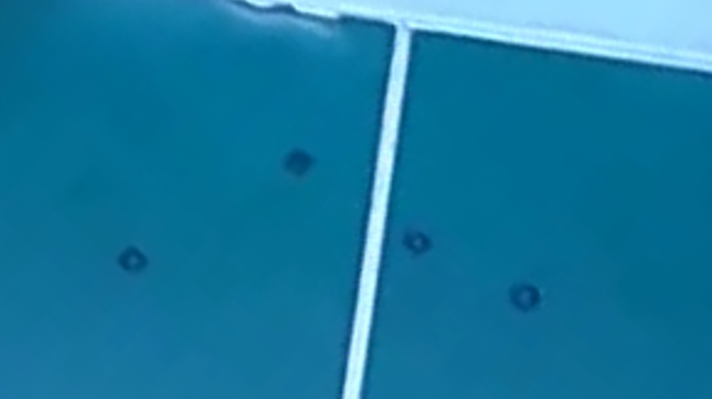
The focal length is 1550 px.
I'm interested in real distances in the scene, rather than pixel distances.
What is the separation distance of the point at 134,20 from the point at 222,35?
1.9cm

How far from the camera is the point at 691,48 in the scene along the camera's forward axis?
12.63 inches

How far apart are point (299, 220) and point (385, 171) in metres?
0.020

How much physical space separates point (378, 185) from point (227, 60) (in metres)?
0.041

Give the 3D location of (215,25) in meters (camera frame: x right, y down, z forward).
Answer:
(-0.029, -0.036, 0.317)

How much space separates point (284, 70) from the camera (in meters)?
0.314

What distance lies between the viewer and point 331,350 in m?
0.292

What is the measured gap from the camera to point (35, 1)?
31.6 cm

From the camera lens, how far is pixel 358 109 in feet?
1.020

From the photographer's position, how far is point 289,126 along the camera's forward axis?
309mm

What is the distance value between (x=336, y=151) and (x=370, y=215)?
0.049 ft

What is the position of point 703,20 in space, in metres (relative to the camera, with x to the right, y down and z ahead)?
(0.071, -0.037, 0.324)

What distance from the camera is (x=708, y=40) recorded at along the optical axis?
32.1 centimetres

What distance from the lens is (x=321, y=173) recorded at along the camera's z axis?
305mm

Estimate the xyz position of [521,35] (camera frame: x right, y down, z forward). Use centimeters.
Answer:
(3.4, -3.4, 32.0)

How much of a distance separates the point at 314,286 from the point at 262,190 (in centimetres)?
2.2

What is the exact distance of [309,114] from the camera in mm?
310

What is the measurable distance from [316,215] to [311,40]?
0.126 ft
